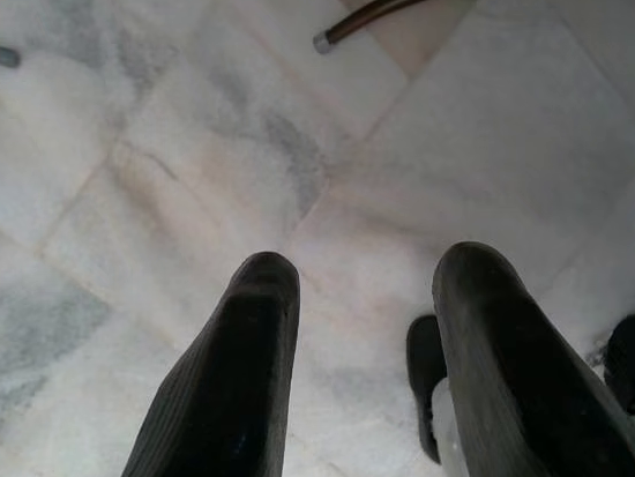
The spot at pixel <542, 326> vs the spot at pixel <169, 305>, which is nearer the lens?
=> the spot at pixel <542, 326>
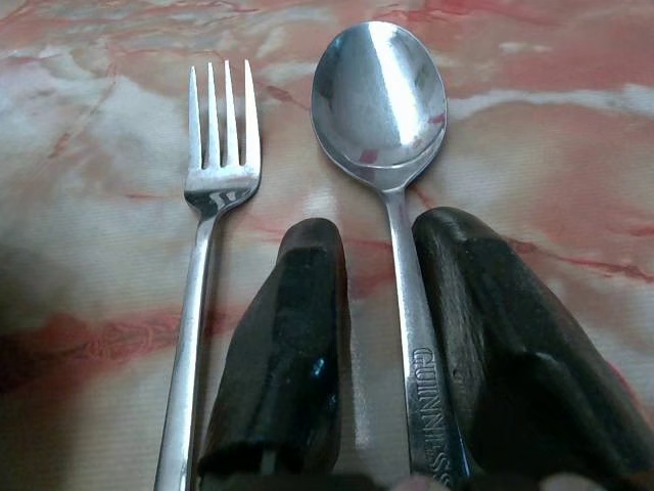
The spot at pixel <165, 326> vs the spot at pixel <452, 262>, which is nearer the lens?
=> the spot at pixel <452, 262>
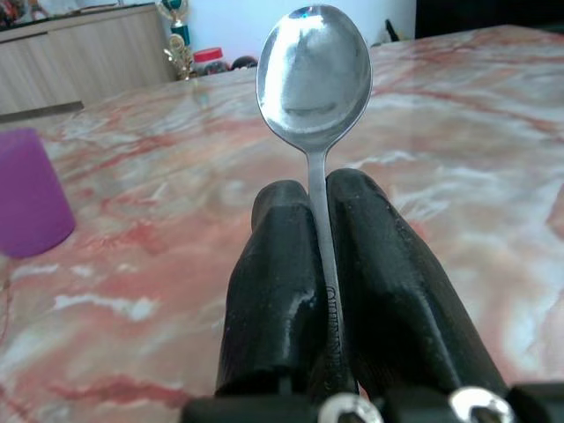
The spot at pixel <47, 115> vs the spot at pixel <126, 379>, which is nearer the lens?
=> the spot at pixel <126, 379>
